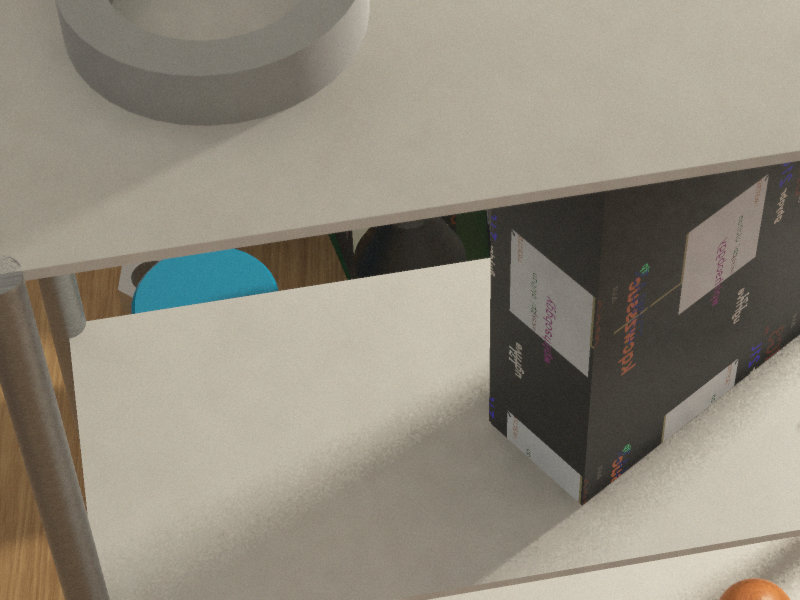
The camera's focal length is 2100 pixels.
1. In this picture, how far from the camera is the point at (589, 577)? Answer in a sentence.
The camera depth at the point at (589, 577) is 116.3 cm.
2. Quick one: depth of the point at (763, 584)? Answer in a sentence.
The range from the camera to the point at (763, 584) is 111.1 cm.
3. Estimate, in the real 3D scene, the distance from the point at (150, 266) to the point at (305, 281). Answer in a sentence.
distance from the point at (150, 266) to the point at (305, 281) is roughly 9.6 cm
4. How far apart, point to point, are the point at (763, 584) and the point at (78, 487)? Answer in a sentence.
The estimated distance from the point at (78, 487) to the point at (763, 584) is 46.7 cm.
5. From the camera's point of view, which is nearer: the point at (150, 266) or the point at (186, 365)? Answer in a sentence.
In the depth comparison of the point at (150, 266) and the point at (186, 365), the closer one is the point at (186, 365).
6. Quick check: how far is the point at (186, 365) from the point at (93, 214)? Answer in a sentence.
A straight line from the point at (186, 365) to the point at (93, 214) would be 27.3 cm long.
